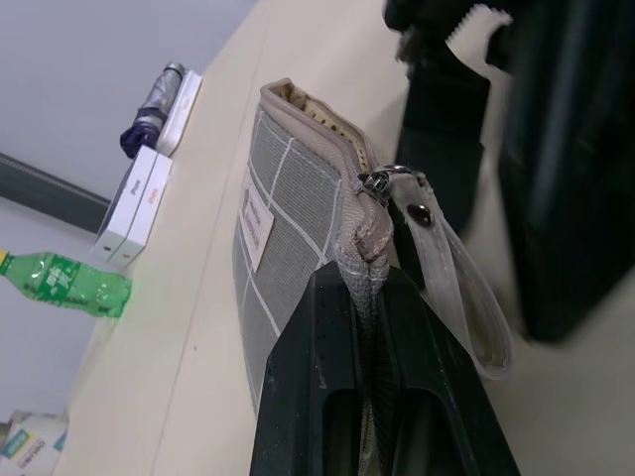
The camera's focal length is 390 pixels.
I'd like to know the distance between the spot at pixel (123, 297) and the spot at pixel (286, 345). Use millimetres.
488 millimetres.
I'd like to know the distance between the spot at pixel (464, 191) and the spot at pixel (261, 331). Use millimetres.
96 millimetres.
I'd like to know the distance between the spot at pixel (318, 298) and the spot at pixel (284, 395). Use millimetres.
19 millimetres.
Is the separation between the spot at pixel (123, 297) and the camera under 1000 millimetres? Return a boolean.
True
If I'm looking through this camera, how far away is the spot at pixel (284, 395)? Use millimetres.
60 millimetres.
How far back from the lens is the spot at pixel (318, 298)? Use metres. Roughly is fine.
0.07 metres.
